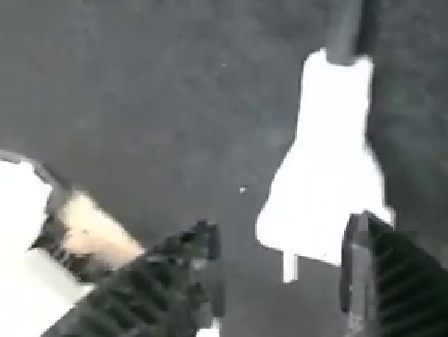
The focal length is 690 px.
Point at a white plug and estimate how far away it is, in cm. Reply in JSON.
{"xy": [326, 181], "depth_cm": 12.7}
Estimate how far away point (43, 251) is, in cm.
19.5
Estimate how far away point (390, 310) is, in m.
0.104
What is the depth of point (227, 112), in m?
0.139
